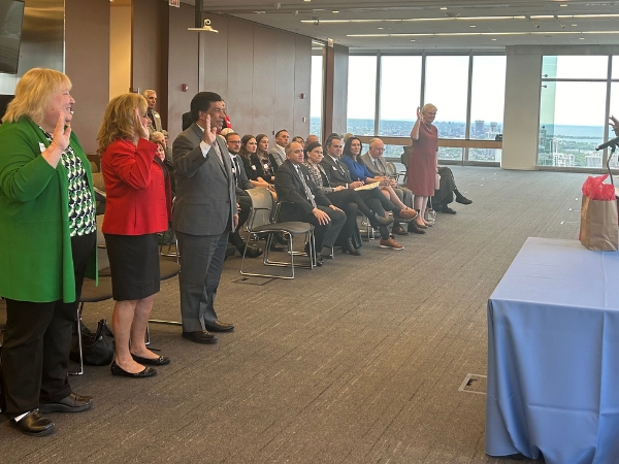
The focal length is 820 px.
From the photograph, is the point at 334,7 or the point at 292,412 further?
the point at 334,7

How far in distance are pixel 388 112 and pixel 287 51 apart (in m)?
7.72

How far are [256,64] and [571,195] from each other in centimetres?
717

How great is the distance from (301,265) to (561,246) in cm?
385

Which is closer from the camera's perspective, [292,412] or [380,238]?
[292,412]

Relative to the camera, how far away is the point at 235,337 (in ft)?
17.5

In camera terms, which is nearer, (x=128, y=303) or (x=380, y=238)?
(x=128, y=303)

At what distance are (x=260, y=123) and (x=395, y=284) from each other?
1149cm

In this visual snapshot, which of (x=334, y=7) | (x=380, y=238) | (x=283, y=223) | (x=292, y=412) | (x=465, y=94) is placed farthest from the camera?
(x=465, y=94)

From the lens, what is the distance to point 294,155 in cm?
806

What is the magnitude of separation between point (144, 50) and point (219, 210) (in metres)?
9.90

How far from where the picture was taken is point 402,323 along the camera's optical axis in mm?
5775

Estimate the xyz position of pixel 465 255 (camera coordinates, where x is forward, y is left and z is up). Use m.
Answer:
(8.81, -1.69, -0.25)

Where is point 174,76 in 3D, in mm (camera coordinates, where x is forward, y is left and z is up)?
(14756, 2371, 2746)

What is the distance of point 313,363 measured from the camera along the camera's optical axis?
4.77m

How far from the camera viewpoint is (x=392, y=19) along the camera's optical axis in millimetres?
16786

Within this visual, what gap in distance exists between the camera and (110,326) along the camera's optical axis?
18.2ft

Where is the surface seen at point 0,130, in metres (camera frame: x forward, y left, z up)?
(3.52, 1.28, 0.42)

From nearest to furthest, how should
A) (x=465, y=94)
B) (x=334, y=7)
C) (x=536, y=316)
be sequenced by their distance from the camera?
(x=536, y=316), (x=334, y=7), (x=465, y=94)

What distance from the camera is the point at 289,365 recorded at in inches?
186

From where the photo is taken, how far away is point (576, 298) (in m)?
3.24

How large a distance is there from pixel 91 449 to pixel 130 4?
11.4 metres

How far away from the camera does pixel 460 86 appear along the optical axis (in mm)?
25210
